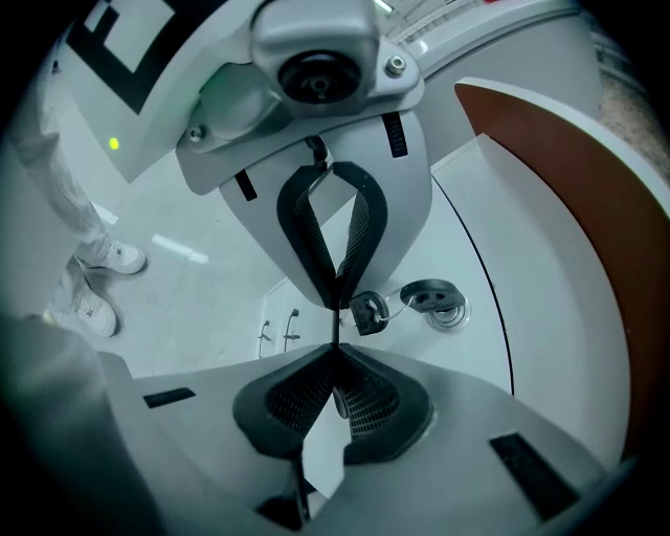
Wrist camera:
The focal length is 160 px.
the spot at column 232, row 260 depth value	567 millimetres.
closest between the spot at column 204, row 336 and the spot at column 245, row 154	The spot at column 245, row 154.
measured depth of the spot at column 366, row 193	87 millimetres.
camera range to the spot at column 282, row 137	67 millimetres.
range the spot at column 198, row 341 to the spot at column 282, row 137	686 millimetres.
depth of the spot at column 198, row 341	442 millimetres.
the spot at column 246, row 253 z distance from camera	601 millimetres.
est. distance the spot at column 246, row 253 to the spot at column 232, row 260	61 millimetres.
